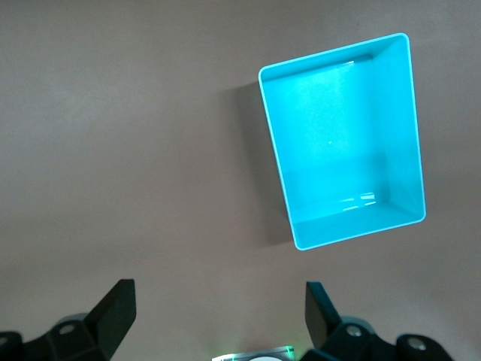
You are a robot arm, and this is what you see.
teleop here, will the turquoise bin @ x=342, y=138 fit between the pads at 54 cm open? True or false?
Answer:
True.
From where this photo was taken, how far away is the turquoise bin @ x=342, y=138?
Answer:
Estimated at 580 mm.
